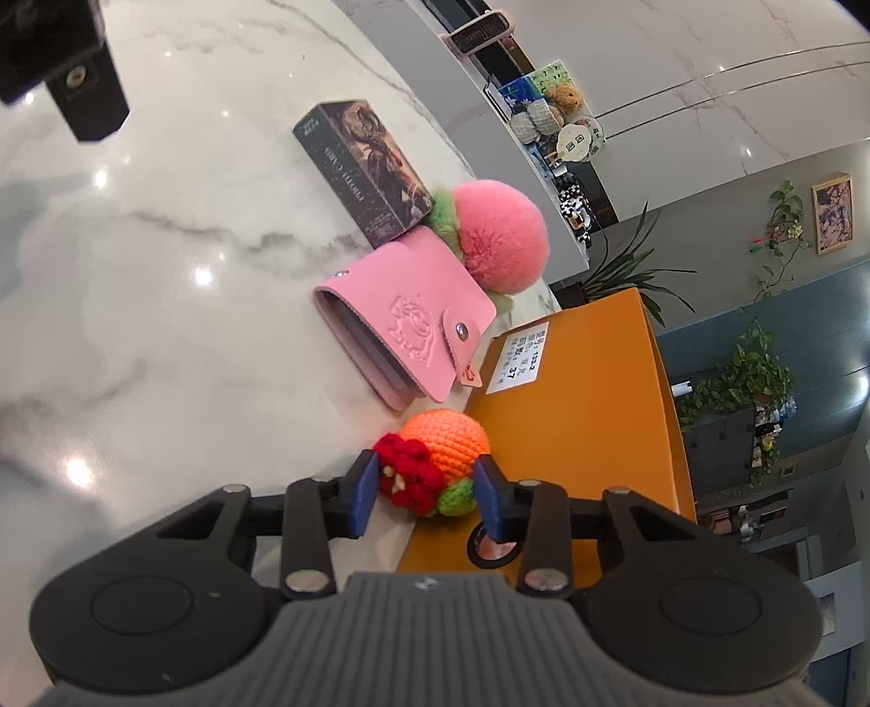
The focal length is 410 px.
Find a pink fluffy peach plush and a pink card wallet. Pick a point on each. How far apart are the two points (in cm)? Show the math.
Pink fluffy peach plush: at (498, 239), depth: about 23.7 cm
Pink card wallet: at (402, 321), depth: about 18.6 cm
Difference across the image: about 7.8 cm
Depth difference = 23.7 - 18.6 = 5.1 cm
Distance = sqrt(difference across the image^2 + depth difference^2) = sqrt(7.8^2 + 5.1^2) = 9.3 cm
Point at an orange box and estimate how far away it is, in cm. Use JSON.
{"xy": [582, 413], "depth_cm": 18.3}
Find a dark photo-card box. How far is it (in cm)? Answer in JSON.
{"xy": [364, 168], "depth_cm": 19.4}
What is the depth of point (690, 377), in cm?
219.9
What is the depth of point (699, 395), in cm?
208.4
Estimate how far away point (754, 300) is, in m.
1.704
